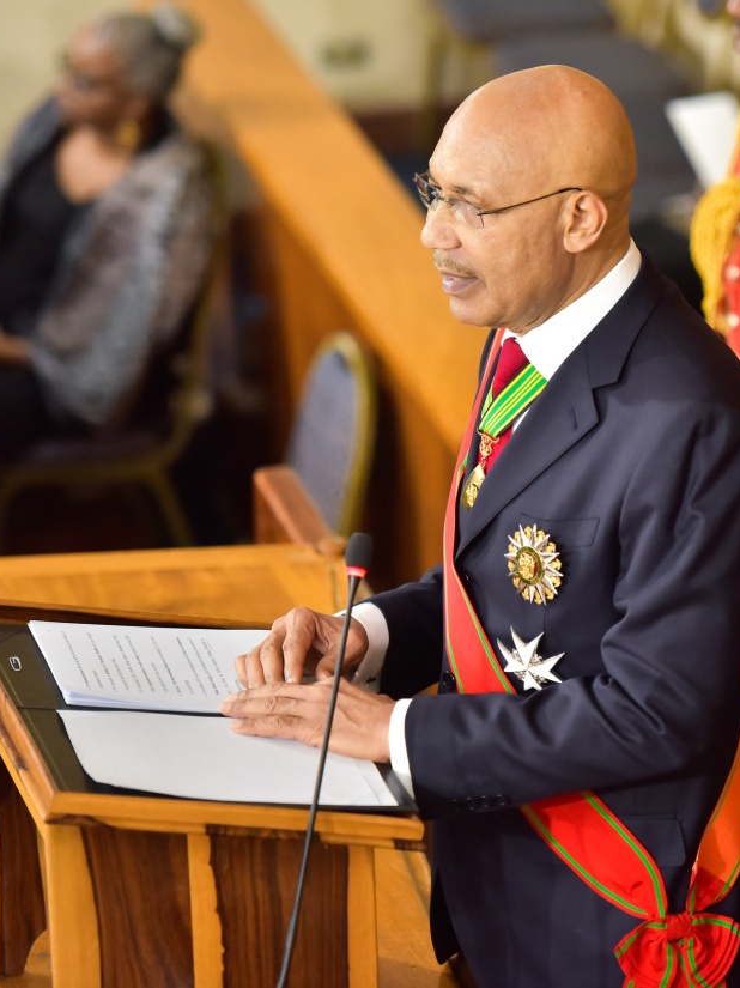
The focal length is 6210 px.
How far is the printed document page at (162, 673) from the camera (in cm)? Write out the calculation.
Edges: (28, 625), (267, 634)
Physical size ~ 24.5 cm
Apparent size = sqrt((267 - 28)**2 + (634 - 625)**2) = 239 px
Distance = focal length * physical size / apparent size = 6210 * 24.5 / 239 = 636.6 cm
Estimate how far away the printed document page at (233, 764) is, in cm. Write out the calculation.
Edges: (73, 745), (382, 775)
Physical size ~ 31.0 cm
Apparent size = sqrt((382 - 73)**2 + (775 - 745)**2) = 310 px
Distance = focal length * physical size / apparent size = 6210 * 31.0 / 310 = 621.0 cm
